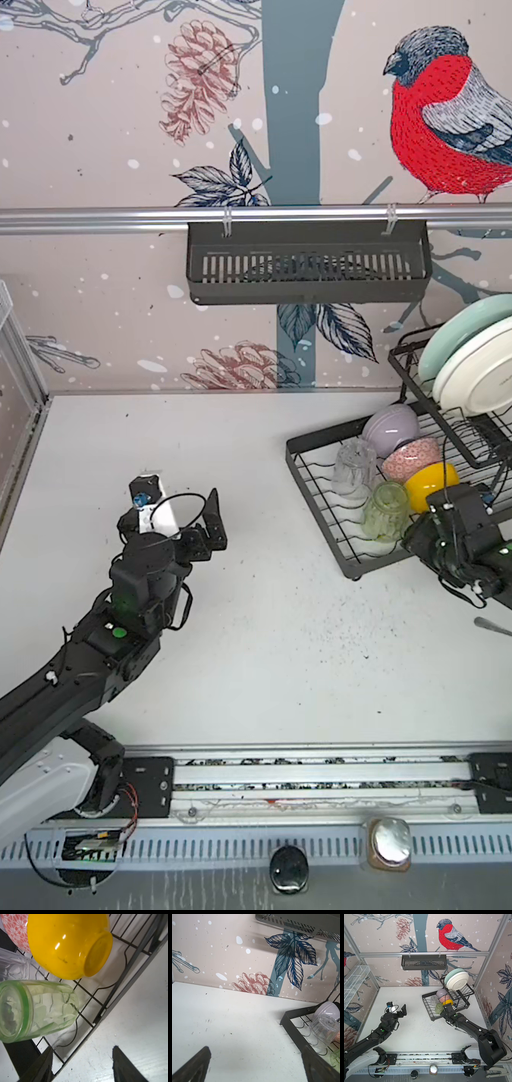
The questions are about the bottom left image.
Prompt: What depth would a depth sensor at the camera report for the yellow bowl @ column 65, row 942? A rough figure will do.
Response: Around 9 cm

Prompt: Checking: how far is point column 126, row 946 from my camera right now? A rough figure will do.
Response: Around 16 cm

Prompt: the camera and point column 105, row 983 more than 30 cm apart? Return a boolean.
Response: False

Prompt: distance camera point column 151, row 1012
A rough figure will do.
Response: Around 14 cm

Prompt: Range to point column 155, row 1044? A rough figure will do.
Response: Around 14 cm

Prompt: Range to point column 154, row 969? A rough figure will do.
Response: Around 14 cm

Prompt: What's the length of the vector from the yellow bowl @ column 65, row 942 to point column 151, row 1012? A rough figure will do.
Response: Around 15 cm

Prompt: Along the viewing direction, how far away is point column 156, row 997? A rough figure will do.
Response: Around 14 cm

